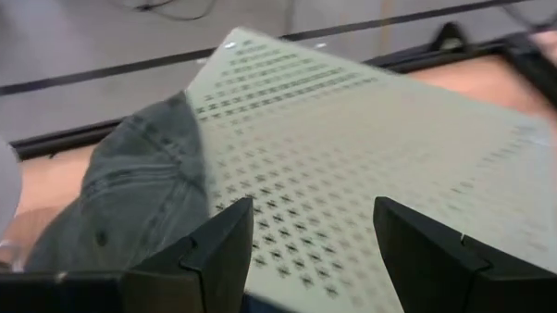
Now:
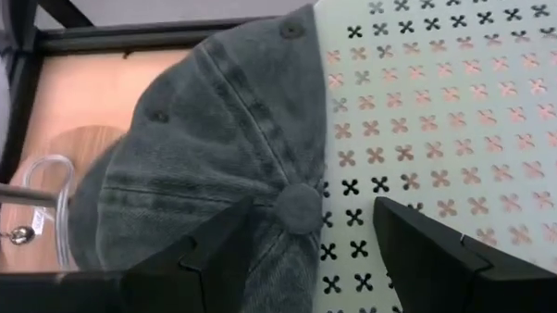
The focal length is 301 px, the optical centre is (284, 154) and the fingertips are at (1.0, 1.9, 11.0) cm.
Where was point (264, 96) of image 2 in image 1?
[167, 135]
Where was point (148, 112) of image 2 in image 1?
[105, 156]
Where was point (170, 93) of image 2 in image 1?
[113, 144]
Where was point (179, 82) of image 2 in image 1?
[118, 138]
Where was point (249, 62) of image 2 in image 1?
[156, 120]
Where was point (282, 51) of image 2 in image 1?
[171, 112]
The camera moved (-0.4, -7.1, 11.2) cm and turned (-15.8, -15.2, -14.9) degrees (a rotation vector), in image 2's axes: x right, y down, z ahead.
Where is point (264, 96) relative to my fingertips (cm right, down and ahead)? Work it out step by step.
In image 1: (167, 135)
Lens distortion: small
With the camera's turn undone = (167, 135) rotated by (15.8, 15.2, 14.9) degrees = (267, 32)
Disparity in y = 32 - 96 = -64 px
Pixels from centre = 32 - 154 = -122 px
Depth = (focal length × move down - pixels from centre × move ahead) / disparity = (301 × (-7.1) - (-122) × 11.2) / (-64) = (-2137.1 - (-1366.4)) / (-64) = -770.7 / (-64) = 12.0 cm
Right of the camera = (x - centre x) × depth / focal length = (264 - 284) × 12.0 / 301 = -0.8 cm
Down from the camera = (y - centre y) × depth / focal length = (96 - 154) × 12.0 / 301 = -2.3 cm
From the fingertips = (right, down, depth) - fingertips = (-0.8, -2.3, 12.0) - (1.0, 1.9, 11.0) = (-1.8, -4.2, 1.0) cm
Is that point where the fingertips would close? no
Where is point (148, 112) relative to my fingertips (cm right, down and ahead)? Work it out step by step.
In image 1: (105, 156)
Lens distortion: small
With the camera's turn undone = (105, 156) rotated by (15.8, 15.2, 14.9) degrees = (209, 42)
Disparity in y = 42 - 112 = -70 px
Pixels from centre = 42 - 154 = -112 px
Depth = (focal length × move down - pixels from centre × move ahead) / disparity = (301 × (-7.1) - (-112) × 11.2) / (-70) = (-2137.1 - (-1254.4)) / (-70) = -882.7 / (-70) = 12.6 cm
Right of the camera = (x - centre x) × depth / focal length = (148 - 284) × 12.6 / 301 = -5.7 cm
Down from the camera = (y - centre y) × depth / focal length = (112 - 154) × 12.6 / 301 = -1.8 cm
From the fingertips = (right, down, depth) - fingertips = (-5.7, -1.8, 12.6) - (1.0, 1.9, 11.0) = (-6.7, -3.7, 1.6) cm
Is that point where the fingertips would close? no
